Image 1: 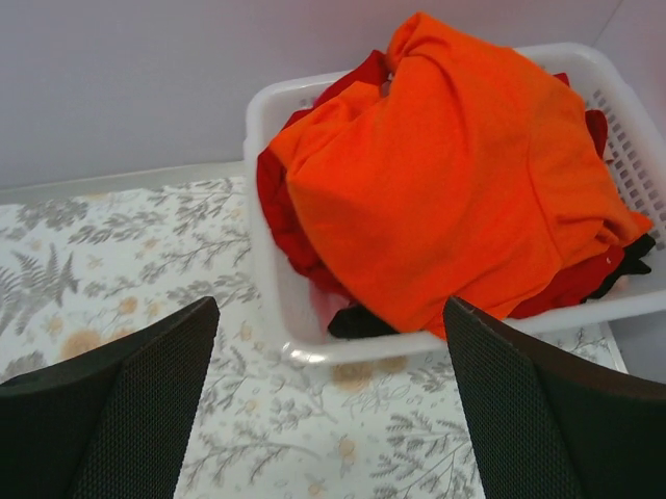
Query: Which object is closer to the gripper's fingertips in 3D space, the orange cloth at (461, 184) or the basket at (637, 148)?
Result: orange cloth
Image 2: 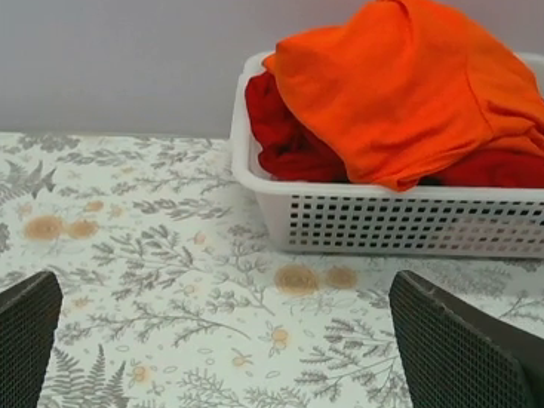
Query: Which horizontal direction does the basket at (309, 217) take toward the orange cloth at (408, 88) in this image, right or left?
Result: right
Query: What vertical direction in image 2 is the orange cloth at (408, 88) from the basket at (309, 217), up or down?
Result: up
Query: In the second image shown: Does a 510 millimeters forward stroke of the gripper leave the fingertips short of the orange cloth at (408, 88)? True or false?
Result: false
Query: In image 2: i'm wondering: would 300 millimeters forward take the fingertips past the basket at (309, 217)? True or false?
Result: true
